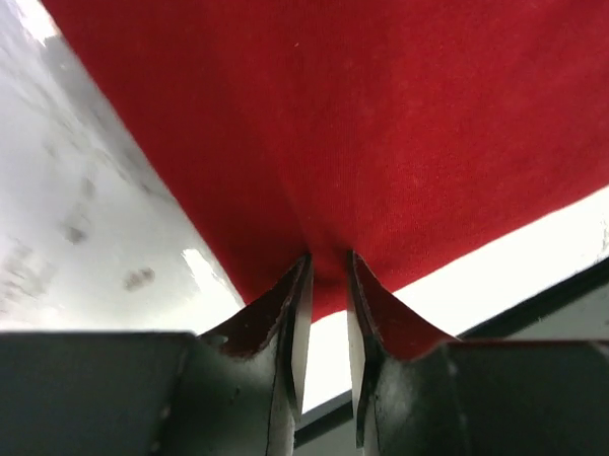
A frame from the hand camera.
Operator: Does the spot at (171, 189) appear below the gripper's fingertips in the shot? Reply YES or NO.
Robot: NO
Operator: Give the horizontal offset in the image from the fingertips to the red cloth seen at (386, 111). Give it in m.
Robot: right 0.020 meters
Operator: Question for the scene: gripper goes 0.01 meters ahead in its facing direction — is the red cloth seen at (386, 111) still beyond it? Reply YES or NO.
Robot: YES
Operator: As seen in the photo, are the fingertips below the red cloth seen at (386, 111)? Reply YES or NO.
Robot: YES
